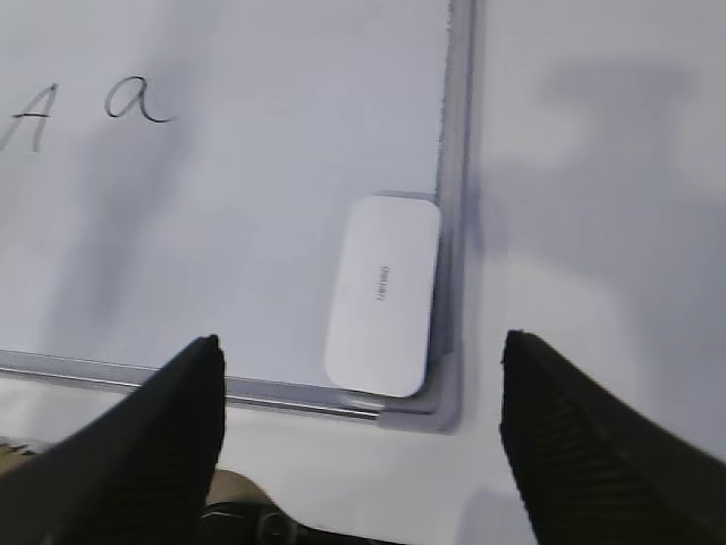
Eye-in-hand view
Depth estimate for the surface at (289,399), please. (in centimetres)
35.4

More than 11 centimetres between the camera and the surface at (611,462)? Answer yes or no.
no

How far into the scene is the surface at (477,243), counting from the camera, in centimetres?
38.3

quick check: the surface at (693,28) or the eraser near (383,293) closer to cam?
eraser near (383,293)

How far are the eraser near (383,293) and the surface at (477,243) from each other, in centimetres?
8.6

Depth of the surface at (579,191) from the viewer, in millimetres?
392

